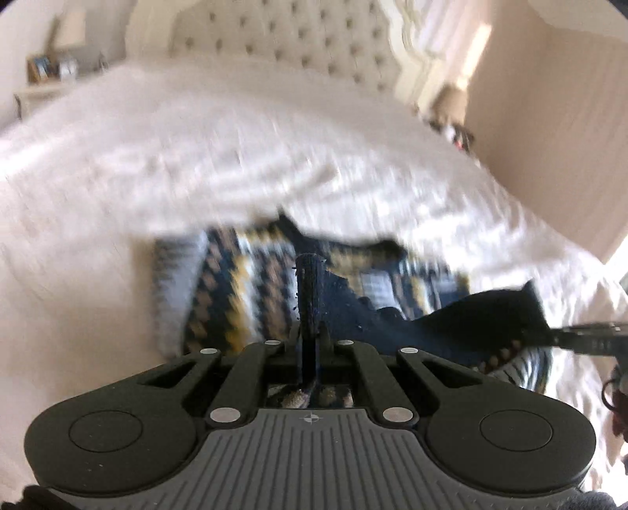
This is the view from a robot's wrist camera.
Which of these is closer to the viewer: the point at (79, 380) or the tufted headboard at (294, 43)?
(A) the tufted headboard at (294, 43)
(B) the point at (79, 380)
(B)
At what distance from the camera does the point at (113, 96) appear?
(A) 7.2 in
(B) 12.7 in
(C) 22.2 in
(C)
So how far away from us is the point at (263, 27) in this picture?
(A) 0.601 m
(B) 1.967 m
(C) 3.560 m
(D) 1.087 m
(D)
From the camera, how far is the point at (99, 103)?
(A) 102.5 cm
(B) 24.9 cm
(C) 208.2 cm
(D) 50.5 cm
(D)
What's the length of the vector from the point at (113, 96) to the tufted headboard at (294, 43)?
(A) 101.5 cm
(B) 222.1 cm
(A)
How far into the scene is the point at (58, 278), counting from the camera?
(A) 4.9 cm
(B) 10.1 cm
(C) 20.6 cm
(C)
